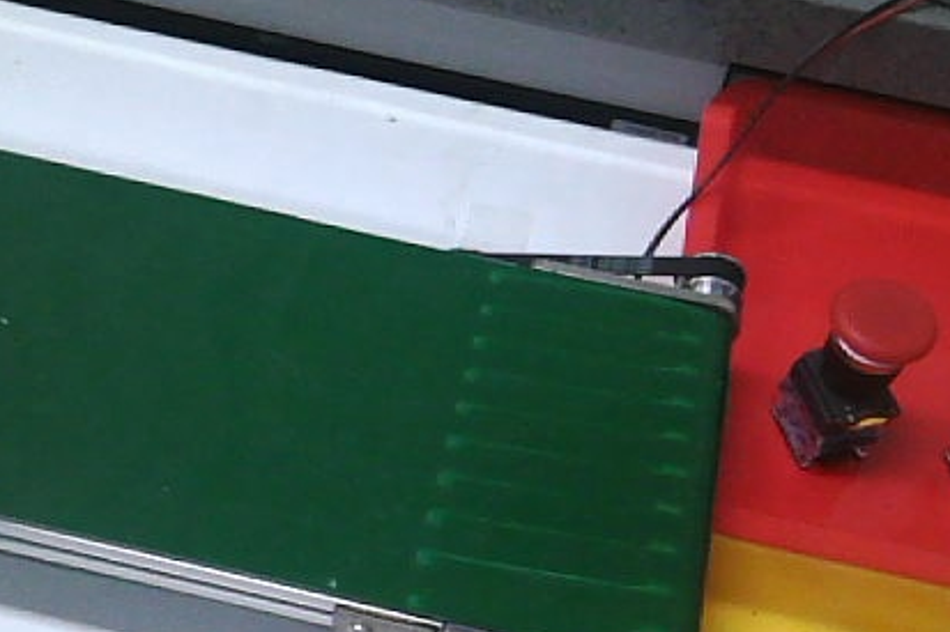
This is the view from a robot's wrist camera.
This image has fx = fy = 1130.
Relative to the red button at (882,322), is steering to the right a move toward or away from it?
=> Toward.
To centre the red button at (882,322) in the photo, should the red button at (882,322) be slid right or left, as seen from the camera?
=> Left.
